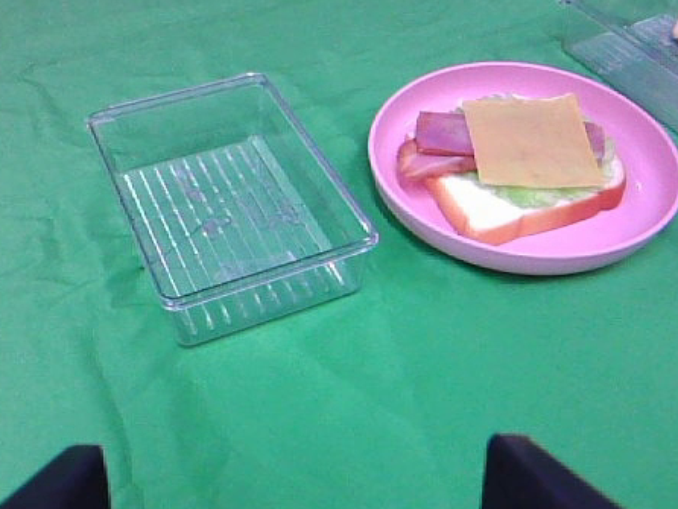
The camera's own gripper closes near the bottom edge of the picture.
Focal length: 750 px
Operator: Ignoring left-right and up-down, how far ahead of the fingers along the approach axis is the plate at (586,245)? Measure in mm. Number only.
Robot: 370
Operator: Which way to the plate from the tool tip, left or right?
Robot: right
